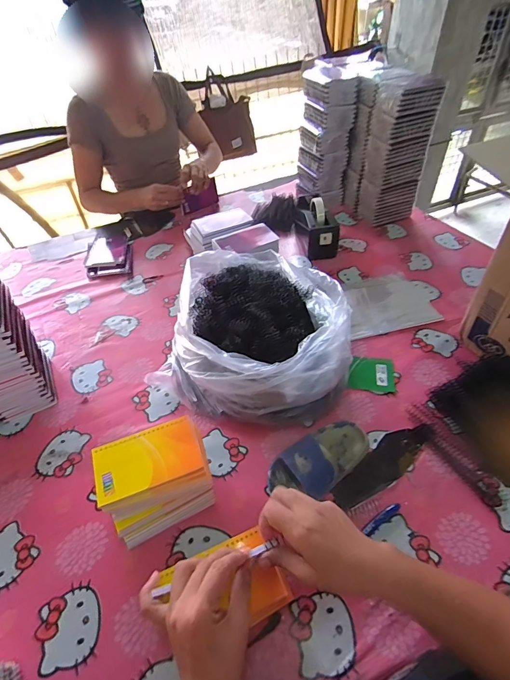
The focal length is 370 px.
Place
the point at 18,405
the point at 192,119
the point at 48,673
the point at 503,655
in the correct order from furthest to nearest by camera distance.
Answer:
1. the point at 192,119
2. the point at 18,405
3. the point at 48,673
4. the point at 503,655

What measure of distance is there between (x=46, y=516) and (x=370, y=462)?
49.4 centimetres

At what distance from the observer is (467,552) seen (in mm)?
482

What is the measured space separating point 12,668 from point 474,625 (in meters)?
0.481

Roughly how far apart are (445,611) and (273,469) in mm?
273

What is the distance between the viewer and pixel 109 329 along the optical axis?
82.0cm

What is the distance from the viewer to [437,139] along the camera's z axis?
1.998 metres

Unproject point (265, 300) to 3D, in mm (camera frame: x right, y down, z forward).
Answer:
(19, -68, 631)

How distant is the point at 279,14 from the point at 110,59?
1.073 metres

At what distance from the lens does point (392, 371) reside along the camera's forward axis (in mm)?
699

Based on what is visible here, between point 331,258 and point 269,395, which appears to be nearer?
point 269,395

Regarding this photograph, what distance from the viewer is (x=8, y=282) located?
37.58 inches

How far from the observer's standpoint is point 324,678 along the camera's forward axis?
40.5cm

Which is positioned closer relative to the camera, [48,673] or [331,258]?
[48,673]

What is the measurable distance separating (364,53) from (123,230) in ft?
6.025

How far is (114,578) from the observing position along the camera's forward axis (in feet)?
1.581

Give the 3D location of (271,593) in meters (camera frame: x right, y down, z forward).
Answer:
(0.018, 0.286, 0.415)

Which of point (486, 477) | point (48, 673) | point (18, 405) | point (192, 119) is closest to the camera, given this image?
point (48, 673)

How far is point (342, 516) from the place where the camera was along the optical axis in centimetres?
37.6

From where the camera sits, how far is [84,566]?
492 mm

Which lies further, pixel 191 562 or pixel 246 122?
pixel 246 122

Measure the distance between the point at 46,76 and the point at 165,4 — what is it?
57.6 centimetres

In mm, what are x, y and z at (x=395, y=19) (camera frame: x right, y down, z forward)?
(688, -1563, 1802)
